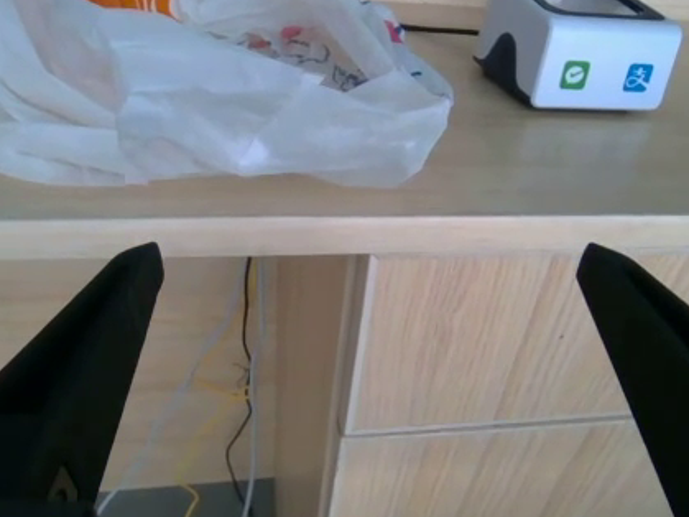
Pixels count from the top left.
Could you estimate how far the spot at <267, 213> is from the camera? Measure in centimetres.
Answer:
That's 23.1 cm.
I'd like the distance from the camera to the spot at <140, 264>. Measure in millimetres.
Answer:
That's 115 mm.
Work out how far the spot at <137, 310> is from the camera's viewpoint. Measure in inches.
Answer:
Close to 4.4 in.
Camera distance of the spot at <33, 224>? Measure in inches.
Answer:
8.5 in.
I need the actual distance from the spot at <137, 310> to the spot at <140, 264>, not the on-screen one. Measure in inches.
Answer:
It's about 0.4 in.
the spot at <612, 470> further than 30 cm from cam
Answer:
yes
